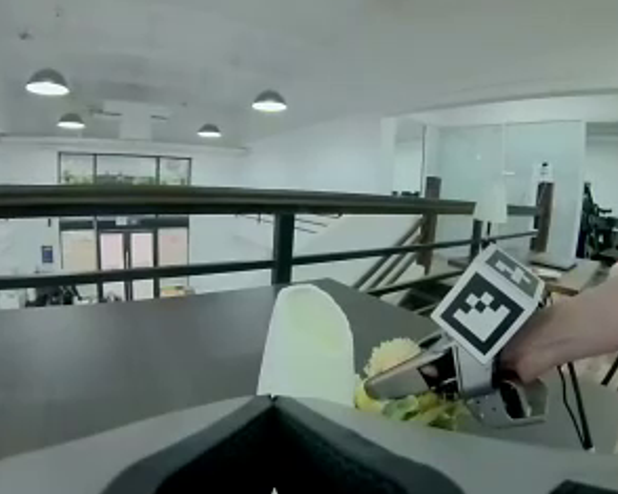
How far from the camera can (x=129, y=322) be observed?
1.884 feet

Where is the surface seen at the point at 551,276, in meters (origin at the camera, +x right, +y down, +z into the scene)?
(1.103, 0.140, 1.270)

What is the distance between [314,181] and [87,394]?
5392mm

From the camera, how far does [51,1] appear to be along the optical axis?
2.49 meters

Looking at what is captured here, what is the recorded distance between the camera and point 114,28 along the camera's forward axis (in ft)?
11.25

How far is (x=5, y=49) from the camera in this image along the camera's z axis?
2937mm

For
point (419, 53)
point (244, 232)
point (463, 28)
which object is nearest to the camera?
point (463, 28)

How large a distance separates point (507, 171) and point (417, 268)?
7.499ft

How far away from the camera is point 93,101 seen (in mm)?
4673

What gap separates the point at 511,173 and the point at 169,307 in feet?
17.37

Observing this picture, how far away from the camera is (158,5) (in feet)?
10.42

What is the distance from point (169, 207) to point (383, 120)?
4.32 m

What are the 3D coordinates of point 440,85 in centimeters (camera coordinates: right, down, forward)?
(158.8, -190.2, 340.0)

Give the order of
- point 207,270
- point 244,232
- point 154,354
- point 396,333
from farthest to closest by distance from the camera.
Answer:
point 244,232 > point 207,270 > point 396,333 > point 154,354

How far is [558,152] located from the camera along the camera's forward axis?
3.92m

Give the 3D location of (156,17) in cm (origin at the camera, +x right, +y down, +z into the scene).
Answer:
(-203.1, -314.7, 342.9)

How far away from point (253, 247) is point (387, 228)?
3.37 m

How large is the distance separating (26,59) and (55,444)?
6.30m

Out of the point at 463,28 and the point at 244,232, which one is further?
the point at 244,232

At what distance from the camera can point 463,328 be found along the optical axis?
260mm

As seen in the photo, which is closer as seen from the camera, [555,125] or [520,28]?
[520,28]

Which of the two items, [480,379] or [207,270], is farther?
[207,270]

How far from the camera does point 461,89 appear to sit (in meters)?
3.22
